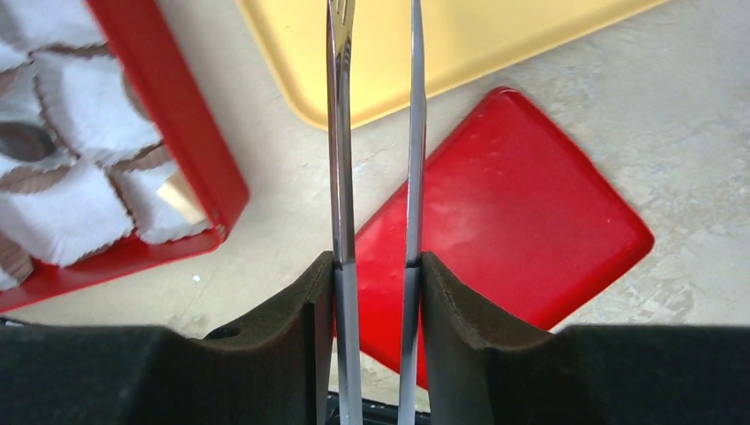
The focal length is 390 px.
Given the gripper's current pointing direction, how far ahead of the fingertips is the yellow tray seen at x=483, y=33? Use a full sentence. Projected onto the approach axis, the distance from the fingertips to the yellow tray seen at x=483, y=33 comes to 16.0 centimeters.
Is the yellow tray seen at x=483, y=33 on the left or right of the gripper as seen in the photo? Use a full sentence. Relative to the end effector, the yellow tray seen at x=483, y=33 falls on the right.
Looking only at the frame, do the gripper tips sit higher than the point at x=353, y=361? Yes.
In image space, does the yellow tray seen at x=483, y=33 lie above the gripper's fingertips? Yes.
